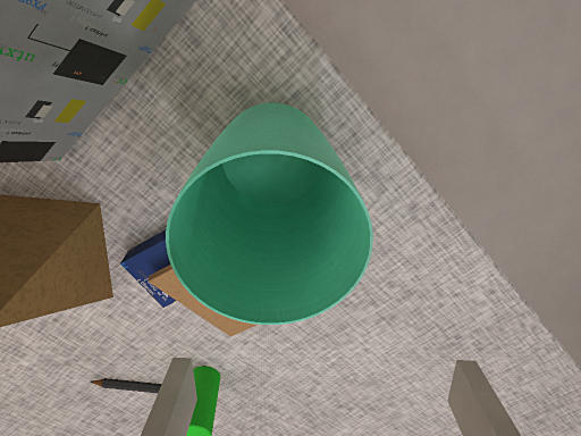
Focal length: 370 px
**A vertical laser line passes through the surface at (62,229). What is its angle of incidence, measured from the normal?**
90 deg

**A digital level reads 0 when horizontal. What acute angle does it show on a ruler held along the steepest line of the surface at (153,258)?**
0 deg

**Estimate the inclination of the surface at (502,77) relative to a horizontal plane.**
0 deg

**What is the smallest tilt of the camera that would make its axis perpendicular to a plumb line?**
61 deg

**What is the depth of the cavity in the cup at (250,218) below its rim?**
10.7 centimetres

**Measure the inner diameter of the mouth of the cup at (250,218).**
8.0 centimetres

